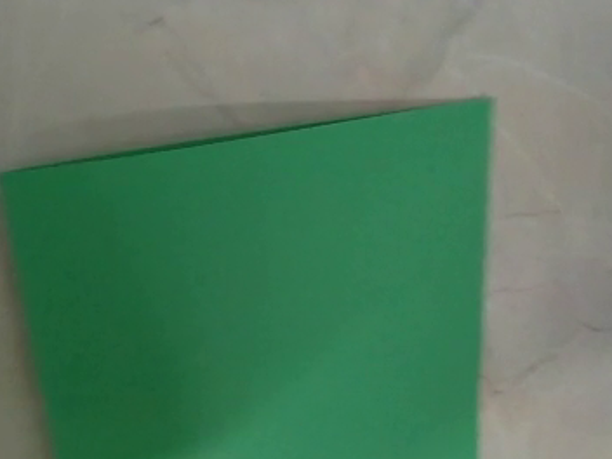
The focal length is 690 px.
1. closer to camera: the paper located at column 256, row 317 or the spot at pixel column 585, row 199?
paper located at column 256, row 317
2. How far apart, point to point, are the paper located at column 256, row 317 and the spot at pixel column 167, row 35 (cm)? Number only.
4.6
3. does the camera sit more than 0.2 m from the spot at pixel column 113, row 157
no
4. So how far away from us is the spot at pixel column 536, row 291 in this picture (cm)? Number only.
16.2
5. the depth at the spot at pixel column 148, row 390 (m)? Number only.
0.105
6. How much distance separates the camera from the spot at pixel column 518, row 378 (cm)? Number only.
16.6
